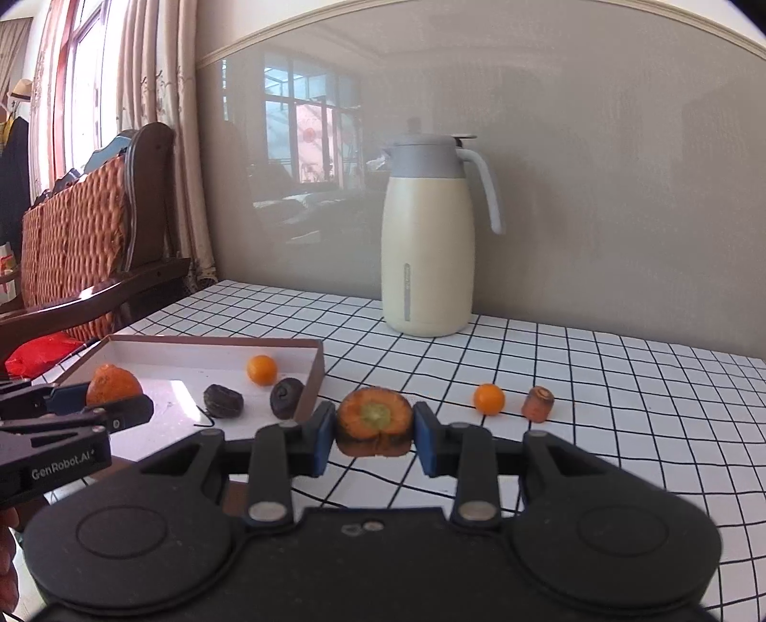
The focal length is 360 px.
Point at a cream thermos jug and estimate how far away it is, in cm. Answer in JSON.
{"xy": [426, 245], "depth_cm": 44.1}
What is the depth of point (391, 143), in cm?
43.4
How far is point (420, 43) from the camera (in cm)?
44.4
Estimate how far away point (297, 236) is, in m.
0.69
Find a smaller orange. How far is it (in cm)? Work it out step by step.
Pixel: (488, 396)
Edge pixels: (489, 383), (489, 415)
Apparent span = 415 - 383 = 32 px
True span ~ 3.1 cm
Distance = focal length * true span / apparent span = 360 * 3.1 / 32 = 34.9 cm
